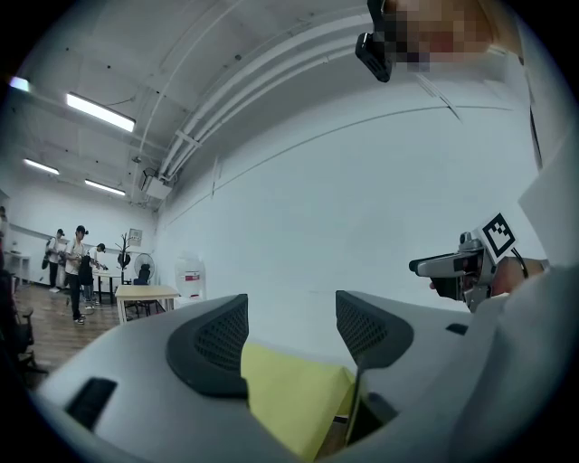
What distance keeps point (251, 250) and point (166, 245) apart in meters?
2.96

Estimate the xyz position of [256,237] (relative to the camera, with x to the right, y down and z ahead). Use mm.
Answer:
(-269, 64, 1068)

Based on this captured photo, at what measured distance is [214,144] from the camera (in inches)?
78.59

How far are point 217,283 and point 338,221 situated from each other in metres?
1.27

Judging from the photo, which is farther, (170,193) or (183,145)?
(170,193)

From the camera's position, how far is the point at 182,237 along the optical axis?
6.492 feet

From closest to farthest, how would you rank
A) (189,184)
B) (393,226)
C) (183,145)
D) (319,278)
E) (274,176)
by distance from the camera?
(393,226) < (319,278) < (274,176) < (183,145) < (189,184)

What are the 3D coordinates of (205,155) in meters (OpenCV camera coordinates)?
(-1.552, -1.369, 2.094)

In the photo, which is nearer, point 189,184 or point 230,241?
point 230,241

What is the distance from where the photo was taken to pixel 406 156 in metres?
0.60

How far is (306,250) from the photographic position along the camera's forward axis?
83.1 centimetres

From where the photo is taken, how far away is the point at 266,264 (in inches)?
38.10

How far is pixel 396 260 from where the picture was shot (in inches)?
22.05

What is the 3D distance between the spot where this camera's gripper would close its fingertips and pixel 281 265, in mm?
813

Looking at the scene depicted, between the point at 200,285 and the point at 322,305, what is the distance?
1.38m

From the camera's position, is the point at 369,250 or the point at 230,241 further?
the point at 230,241

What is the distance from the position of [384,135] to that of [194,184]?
272.5 centimetres

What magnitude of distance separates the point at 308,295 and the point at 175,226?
289.9 cm

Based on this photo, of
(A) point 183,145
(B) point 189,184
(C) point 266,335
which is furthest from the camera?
(B) point 189,184

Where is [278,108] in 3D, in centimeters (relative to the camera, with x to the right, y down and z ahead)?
(-14.6, -145.8, 132.9)

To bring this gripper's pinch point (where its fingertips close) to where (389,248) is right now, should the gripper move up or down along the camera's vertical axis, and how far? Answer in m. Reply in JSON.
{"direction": "down", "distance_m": 0.042}

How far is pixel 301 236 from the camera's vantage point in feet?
2.84

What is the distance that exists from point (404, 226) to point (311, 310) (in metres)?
0.69

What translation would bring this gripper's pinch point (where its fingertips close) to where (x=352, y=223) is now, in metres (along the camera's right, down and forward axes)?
(0.336, -0.084, 0.607)

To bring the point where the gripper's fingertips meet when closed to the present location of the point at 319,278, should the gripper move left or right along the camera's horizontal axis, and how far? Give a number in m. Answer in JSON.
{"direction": "right", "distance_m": 0.162}

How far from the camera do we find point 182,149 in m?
1.60

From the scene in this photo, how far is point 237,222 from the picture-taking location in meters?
1.23
